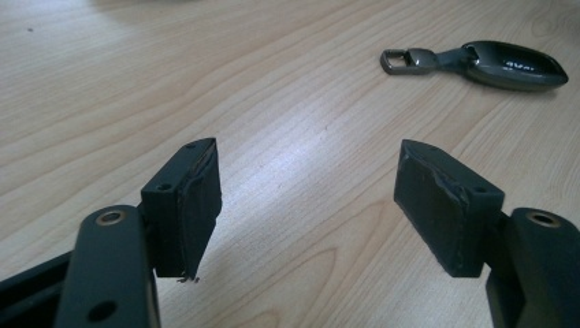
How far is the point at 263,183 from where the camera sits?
0.15m

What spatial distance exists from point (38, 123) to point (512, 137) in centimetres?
28.8

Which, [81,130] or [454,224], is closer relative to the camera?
[454,224]

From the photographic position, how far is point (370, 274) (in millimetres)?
140

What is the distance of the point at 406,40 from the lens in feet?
0.80

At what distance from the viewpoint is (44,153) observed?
0.14 meters

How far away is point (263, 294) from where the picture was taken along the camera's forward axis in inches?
5.01

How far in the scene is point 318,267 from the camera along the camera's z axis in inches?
5.40

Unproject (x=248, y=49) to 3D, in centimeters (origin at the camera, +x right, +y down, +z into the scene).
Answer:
(-2.9, -7.8, 20.2)

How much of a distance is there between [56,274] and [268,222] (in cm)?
9.0

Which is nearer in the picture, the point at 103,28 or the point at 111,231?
the point at 111,231

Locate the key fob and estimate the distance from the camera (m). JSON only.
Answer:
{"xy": [510, 63], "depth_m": 0.218}

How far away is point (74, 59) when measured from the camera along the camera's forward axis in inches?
6.75

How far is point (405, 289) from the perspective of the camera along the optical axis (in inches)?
5.49

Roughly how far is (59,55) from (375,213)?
201 mm

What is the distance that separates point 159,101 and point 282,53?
0.09 meters

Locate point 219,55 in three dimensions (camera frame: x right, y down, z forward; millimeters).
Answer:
(-46, -72, 195)

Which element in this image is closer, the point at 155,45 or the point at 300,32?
the point at 155,45
